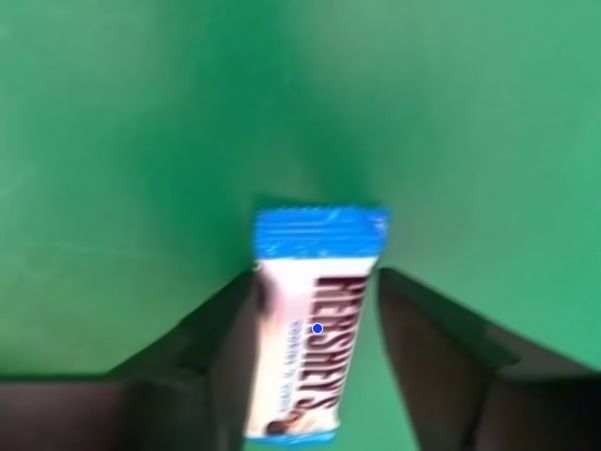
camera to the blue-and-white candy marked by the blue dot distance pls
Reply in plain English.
Measured from the camera, the blue-and-white candy marked by the blue dot is 0.10 m away.

